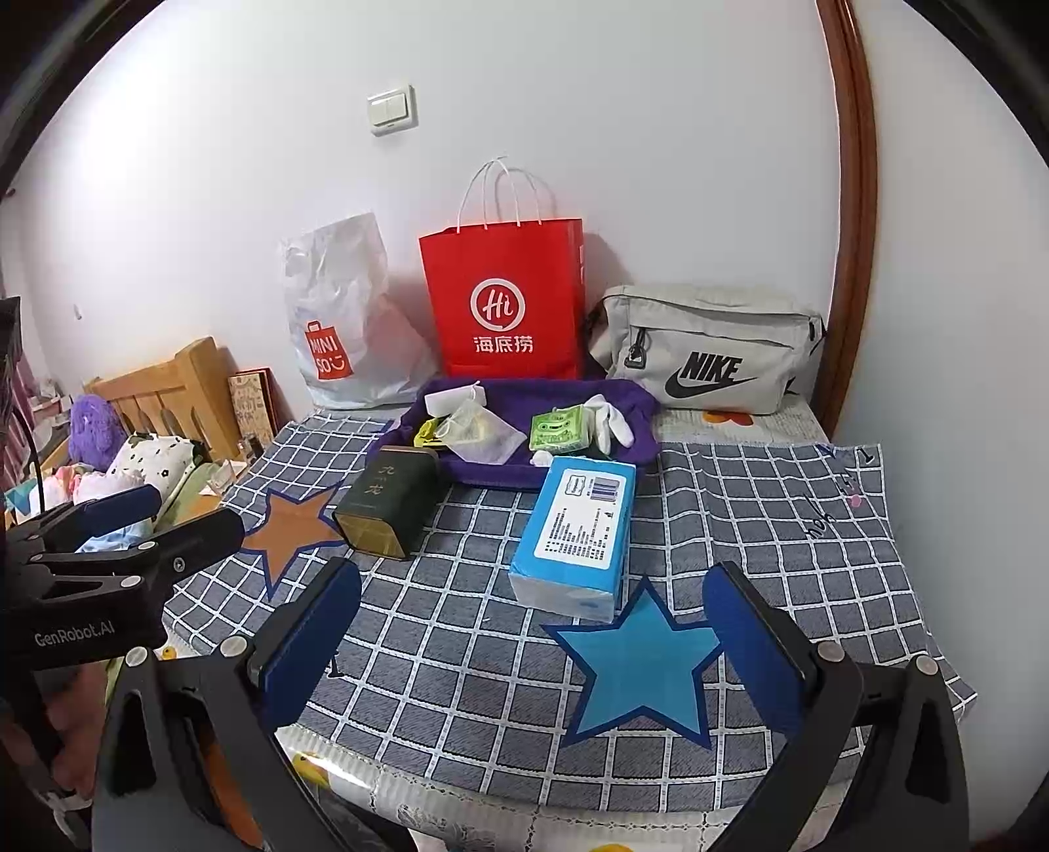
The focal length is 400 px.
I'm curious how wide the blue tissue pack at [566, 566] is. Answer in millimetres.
~91mm
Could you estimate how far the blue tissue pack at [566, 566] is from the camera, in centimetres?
~31.7cm
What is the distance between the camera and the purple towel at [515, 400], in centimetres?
~62.7cm
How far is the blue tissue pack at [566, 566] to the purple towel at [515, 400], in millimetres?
~356mm
